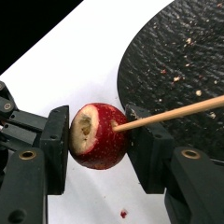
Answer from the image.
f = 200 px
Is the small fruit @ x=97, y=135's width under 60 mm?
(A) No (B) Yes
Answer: (B)
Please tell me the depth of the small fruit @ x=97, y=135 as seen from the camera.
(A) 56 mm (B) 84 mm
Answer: (B)
